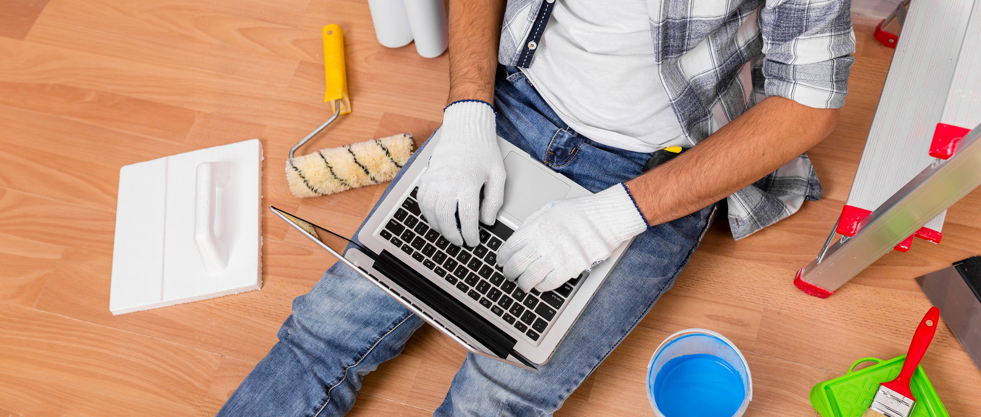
Give the depth of the knitted glove cuff seen at (x=618, y=212) relative to the camera. In inches, please. Tell me briefly.
Around 39.7 inches.
I need to know: is the laptop keyboard nearer the camera than the paint roller is?
yes
distance from camera to the point at (x=418, y=238) in inches? Tell me briefly.
Depth: 41.2 inches.
Which lies at the greater depth: the silver laptop or the point at (x=252, y=100)? Answer in a sentence.
I think the point at (x=252, y=100).
I'm checking: the white work glove seen at (x=570, y=238) further than 30 inches from the camera?
yes
Report the depth value at the point at (x=237, y=289). In inches, please. Answer in a sentence.
The point at (x=237, y=289) sits about 51.2 inches away.
